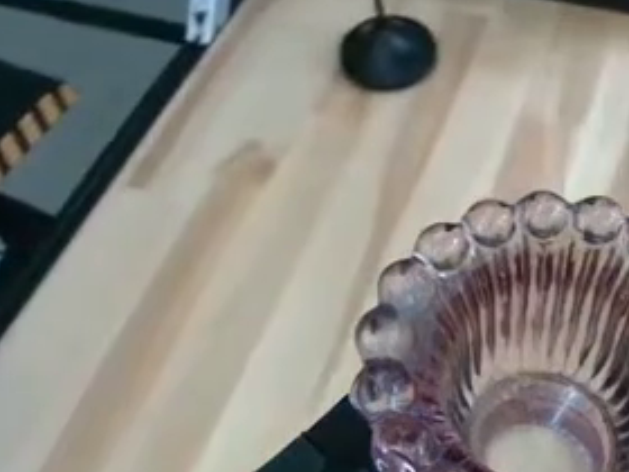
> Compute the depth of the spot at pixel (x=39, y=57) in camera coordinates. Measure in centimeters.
Approx. 59.2 cm.
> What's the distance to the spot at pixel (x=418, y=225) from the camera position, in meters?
Approx. 0.433 m.
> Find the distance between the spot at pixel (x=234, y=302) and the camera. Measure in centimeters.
Approx. 43.1 cm.
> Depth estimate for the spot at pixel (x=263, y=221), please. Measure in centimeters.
Approx. 46.0 cm.
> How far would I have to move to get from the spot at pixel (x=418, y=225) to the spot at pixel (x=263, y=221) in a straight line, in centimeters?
Approx. 9.5 cm.
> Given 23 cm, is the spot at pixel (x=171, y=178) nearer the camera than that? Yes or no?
No.
